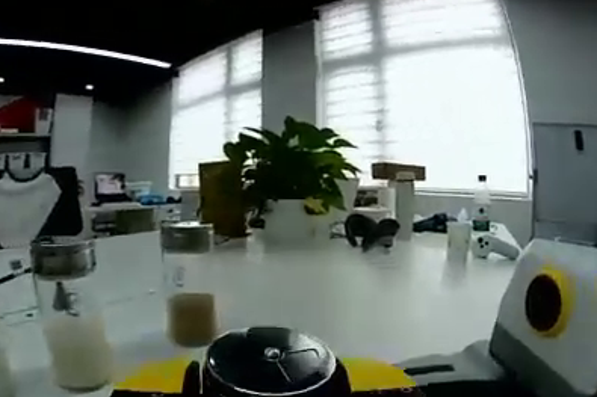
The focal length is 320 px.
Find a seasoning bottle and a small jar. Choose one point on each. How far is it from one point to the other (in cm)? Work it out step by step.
Seasoning bottle: pixel (186, 240), depth ≈ 28.9 cm
Small jar: pixel (65, 261), depth ≈ 18.9 cm
Offset across the image ≈ 6.7 cm
Depth offset = 28.9 - 18.9 = 10.0 cm
Straight-line distance = sqrt(offset across the image^2 + depth offset^2) = sqrt(6.7^2 + 10.0^2) = 12.0 cm
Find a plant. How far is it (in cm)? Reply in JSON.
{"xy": [296, 163], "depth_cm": 85.9}
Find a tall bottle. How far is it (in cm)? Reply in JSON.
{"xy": [481, 195], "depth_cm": 88.0}
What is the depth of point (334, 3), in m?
2.40
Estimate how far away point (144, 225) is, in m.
2.94
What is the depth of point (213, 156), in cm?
360.5
